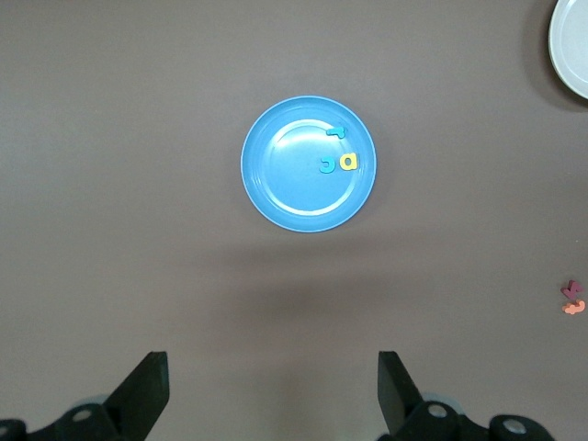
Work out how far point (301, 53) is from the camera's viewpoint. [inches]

About 20.3in.

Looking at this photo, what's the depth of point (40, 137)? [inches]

About 21.8in.

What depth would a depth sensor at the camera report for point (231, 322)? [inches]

About 23.4in.

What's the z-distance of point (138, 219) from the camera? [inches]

About 22.4in.

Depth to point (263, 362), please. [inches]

About 23.8in.

